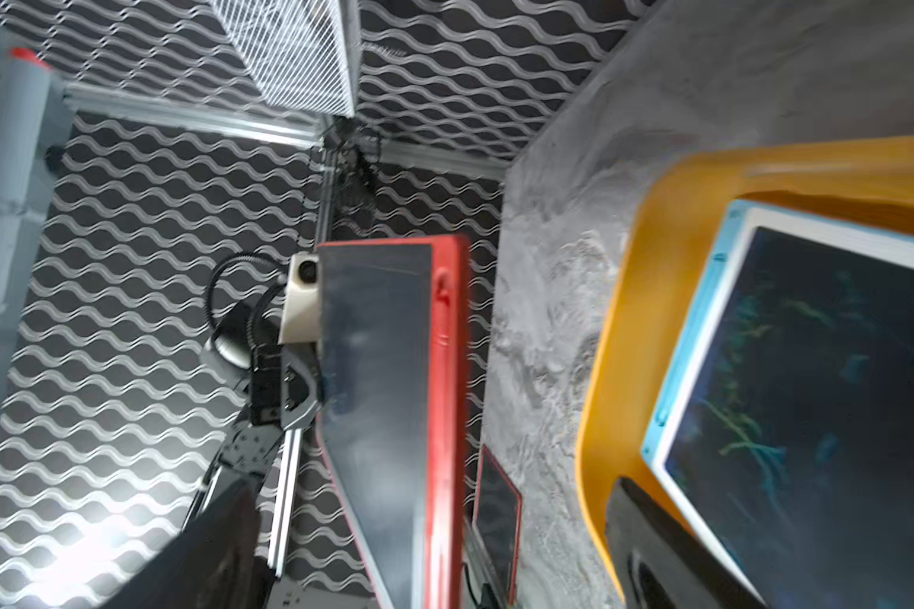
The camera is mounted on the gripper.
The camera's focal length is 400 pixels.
| the tablet located at (x=833, y=443) approach-axis distance ahead of gripper | 2.7 inches |
| the tablet located at (x=833, y=443) horizontal side vs hand | right |
